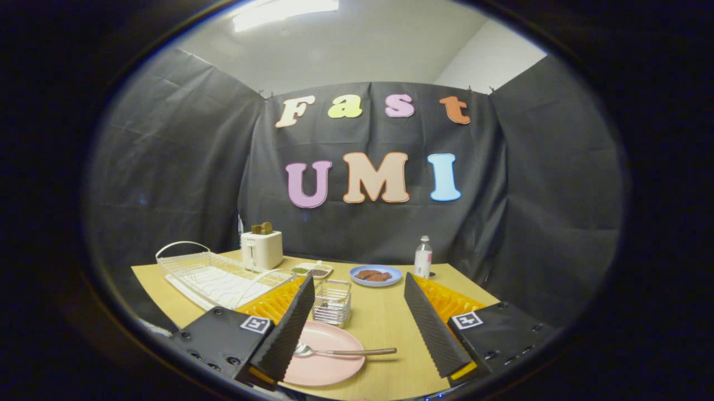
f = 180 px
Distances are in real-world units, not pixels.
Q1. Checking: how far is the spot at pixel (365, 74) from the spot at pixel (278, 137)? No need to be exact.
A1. 88 centimetres

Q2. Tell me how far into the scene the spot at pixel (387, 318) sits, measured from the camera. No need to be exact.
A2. 36 centimetres

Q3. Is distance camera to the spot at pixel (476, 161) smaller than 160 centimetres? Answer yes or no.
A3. yes

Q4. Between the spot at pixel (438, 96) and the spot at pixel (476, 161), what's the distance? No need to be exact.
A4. 58 centimetres

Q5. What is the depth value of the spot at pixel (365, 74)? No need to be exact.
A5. 106 centimetres

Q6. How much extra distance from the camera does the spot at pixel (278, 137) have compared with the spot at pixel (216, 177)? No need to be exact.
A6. 25 centimetres

